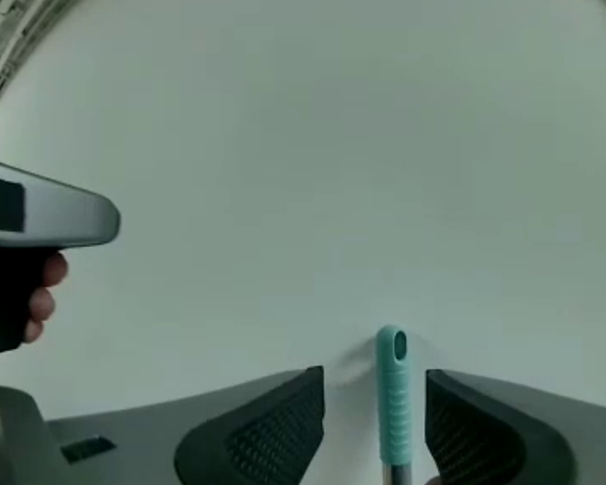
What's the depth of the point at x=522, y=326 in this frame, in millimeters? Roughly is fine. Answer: 148 millimeters
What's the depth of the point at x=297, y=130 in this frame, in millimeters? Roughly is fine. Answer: 233 millimeters
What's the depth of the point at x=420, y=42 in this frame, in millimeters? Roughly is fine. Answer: 205 millimeters
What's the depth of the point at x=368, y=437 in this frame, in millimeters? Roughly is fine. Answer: 179 millimeters
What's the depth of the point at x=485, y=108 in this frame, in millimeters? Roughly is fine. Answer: 176 millimeters
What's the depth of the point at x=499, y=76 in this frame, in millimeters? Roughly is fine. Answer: 174 millimeters
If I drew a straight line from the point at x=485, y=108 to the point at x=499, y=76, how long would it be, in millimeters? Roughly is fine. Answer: 48 millimeters
